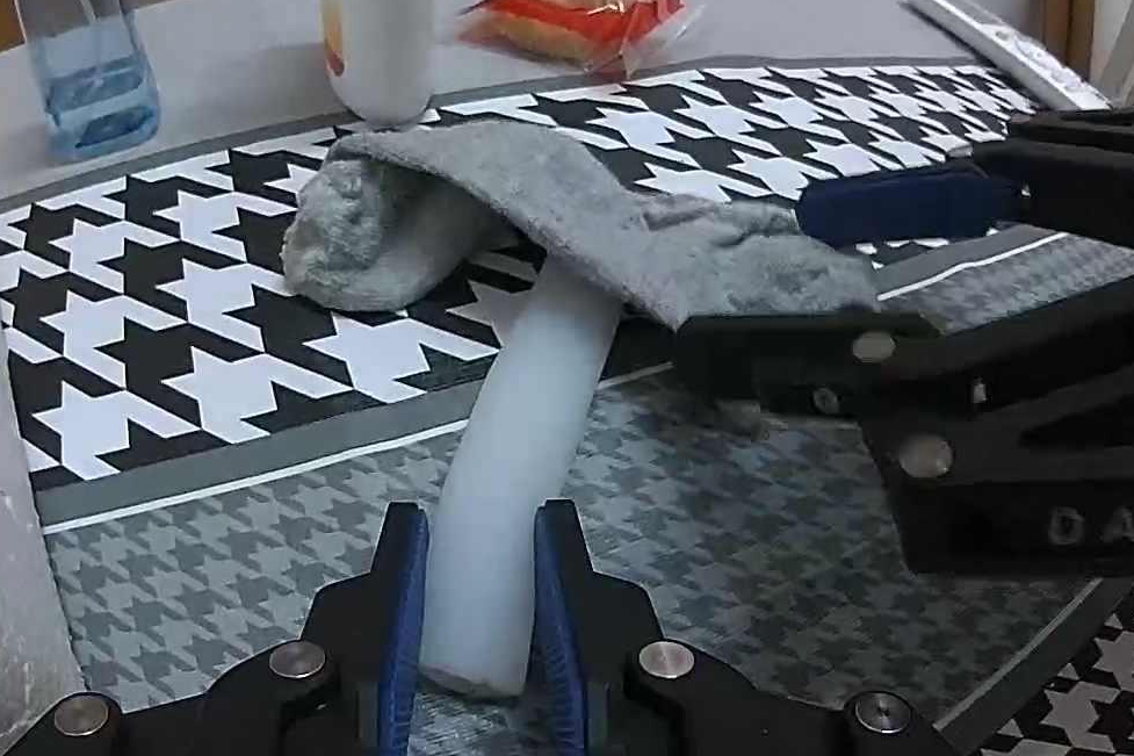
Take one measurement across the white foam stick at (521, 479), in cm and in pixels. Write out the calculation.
Real size ≈ 2.2 cm
Edge pixels: (452, 462), (561, 490)
Apparent size = √((561 − 452)² + (490 − 462)²) = 113 px
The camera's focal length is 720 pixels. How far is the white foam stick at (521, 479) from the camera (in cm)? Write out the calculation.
Depth = focal length × real size ÷ apparent size = 720 × 2.2 ÷ 113 = 14.0 cm
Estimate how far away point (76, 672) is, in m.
0.11
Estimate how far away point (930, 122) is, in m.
0.26
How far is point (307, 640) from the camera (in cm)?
8.6
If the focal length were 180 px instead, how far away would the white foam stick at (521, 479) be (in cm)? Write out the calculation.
Depth = focal length × real size ÷ apparent size = 180 × 2.2 ÷ 113 = 3.5 cm
